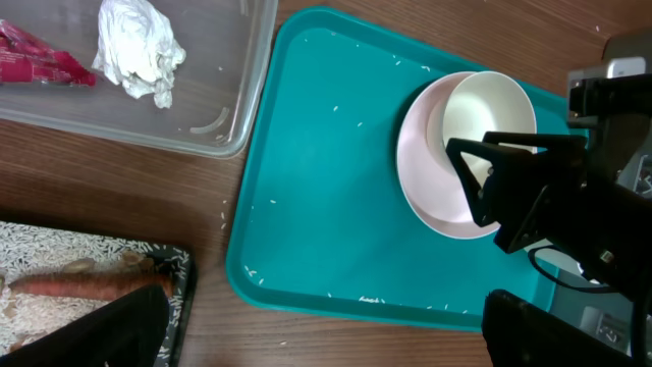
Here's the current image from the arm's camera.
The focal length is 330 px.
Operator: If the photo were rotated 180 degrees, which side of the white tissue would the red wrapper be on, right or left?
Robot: right
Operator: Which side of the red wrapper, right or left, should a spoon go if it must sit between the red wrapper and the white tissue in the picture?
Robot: right
